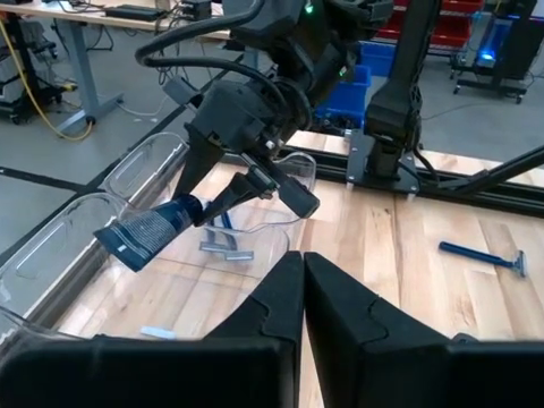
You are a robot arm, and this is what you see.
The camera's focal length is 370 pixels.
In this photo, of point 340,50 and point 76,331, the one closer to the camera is point 340,50.
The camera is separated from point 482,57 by 3.56 metres.
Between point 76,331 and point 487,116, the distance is 3.54 metres.
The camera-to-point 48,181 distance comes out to 2.02 metres.
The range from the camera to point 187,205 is 0.34 metres.
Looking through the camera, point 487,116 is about 3.13 metres away.
